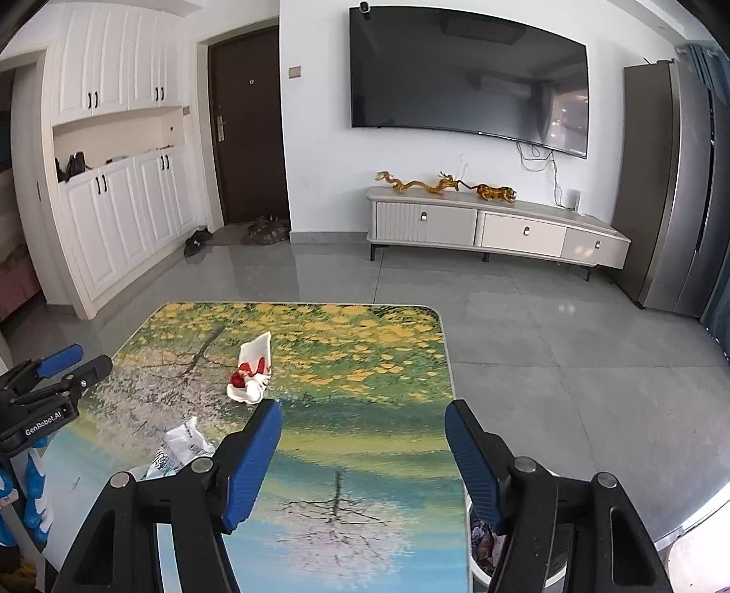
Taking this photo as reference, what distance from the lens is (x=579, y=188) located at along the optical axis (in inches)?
66.08

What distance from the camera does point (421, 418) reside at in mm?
333

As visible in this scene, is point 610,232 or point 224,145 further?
point 224,145

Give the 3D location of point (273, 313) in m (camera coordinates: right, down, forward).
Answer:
(-0.168, 0.030, 0.542)

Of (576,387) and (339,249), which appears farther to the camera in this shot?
(339,249)

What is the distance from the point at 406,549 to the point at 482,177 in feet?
6.635

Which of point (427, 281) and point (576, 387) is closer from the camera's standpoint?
point (576, 387)

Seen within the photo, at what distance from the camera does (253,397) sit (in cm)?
33.5

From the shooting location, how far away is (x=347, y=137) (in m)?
1.775

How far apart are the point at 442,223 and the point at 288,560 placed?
1.725m

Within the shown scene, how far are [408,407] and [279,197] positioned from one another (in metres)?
2.648

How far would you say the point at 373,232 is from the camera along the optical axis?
1777mm

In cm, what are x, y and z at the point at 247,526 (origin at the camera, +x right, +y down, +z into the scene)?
(-11.5, 21.7, 21.3)

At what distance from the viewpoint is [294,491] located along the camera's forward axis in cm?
25.3

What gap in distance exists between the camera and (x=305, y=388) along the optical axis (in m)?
0.381

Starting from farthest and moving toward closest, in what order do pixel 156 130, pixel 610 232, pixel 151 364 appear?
pixel 156 130, pixel 610 232, pixel 151 364

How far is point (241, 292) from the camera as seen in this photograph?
1.593 meters

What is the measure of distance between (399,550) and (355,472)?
0.319 ft

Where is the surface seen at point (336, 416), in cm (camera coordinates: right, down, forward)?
(-3.4, 14.2, 33.9)

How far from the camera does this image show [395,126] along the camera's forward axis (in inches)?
65.43

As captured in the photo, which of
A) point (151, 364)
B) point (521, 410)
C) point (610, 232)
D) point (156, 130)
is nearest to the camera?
point (151, 364)

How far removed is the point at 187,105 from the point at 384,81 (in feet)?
6.089

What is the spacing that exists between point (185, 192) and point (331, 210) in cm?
149.0
